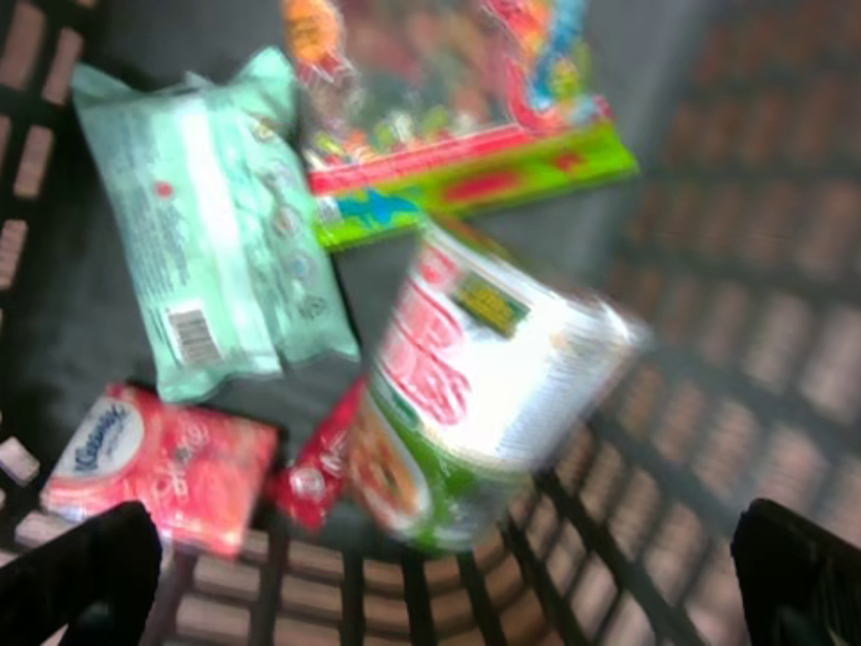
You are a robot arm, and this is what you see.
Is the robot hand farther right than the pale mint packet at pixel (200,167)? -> Yes.
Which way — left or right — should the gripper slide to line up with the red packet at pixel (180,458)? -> Left.
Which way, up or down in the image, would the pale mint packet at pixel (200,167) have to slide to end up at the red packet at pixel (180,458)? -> Down.
